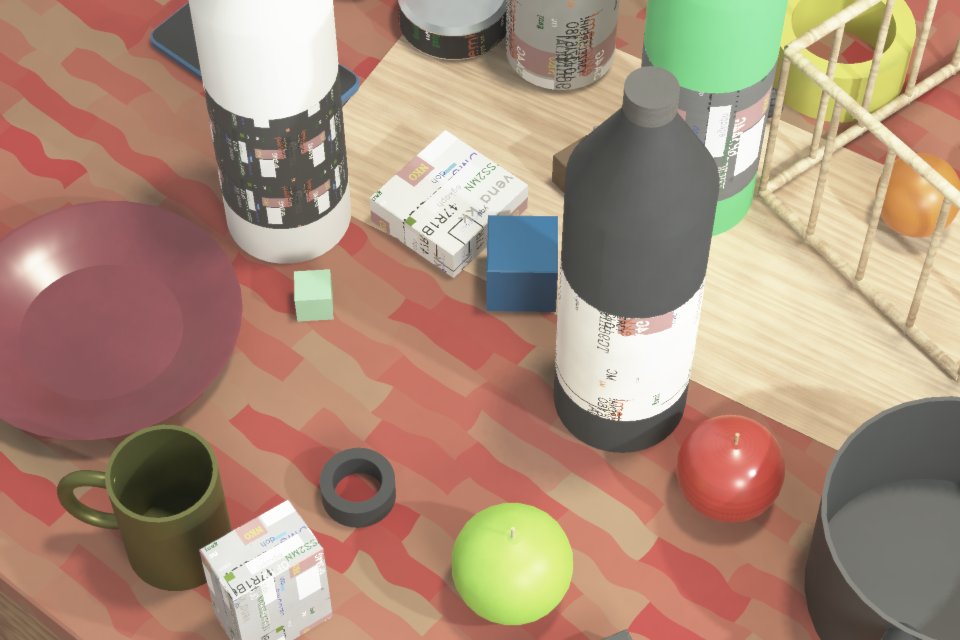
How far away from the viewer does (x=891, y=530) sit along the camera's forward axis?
1.280 metres

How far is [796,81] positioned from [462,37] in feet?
0.805

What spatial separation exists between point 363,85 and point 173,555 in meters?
0.429

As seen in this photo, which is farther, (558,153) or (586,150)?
(558,153)

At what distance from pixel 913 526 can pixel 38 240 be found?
2.033 feet

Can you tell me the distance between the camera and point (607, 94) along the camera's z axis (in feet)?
4.889

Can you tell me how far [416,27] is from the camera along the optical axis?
58.65 inches

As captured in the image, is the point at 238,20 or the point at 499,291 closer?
the point at 238,20

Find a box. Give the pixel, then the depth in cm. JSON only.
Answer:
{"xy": [447, 202], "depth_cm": 139.8}

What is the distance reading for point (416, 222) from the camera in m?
1.389

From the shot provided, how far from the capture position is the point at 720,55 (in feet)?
4.127

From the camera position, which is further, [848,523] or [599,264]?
[848,523]

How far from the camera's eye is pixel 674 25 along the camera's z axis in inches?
49.31

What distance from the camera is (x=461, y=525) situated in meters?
1.288

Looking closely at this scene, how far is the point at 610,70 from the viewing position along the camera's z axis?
4.932 feet

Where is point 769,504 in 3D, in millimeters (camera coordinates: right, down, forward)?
(181, 115, 1262)

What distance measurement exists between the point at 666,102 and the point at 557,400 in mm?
301

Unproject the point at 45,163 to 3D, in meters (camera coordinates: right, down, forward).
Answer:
(-0.313, -0.113, 1.455)
